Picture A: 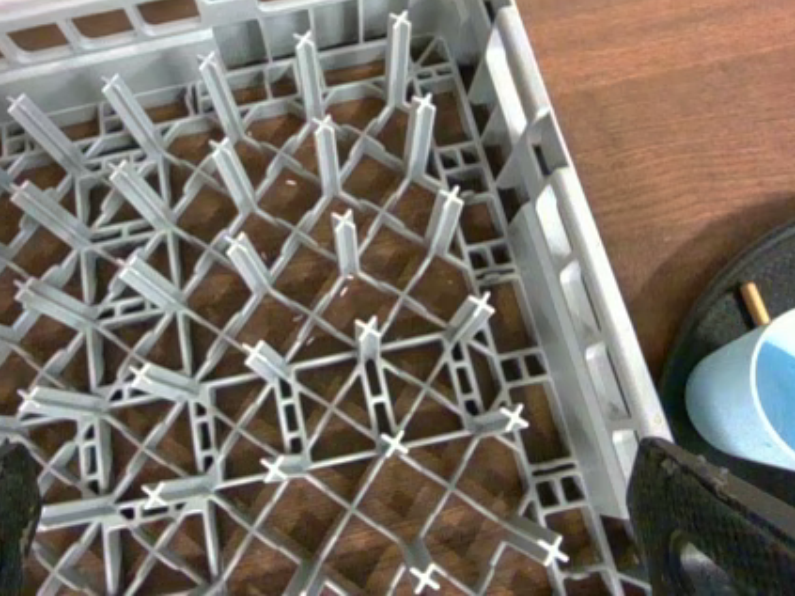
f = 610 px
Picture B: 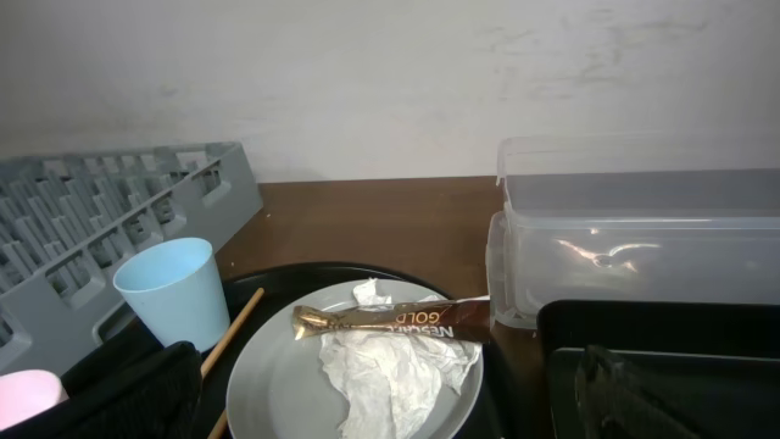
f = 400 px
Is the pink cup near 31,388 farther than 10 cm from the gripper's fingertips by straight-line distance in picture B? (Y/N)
Y
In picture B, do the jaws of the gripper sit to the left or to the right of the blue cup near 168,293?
right
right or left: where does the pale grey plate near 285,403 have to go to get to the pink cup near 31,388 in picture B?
left
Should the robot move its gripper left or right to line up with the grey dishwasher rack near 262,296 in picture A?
left
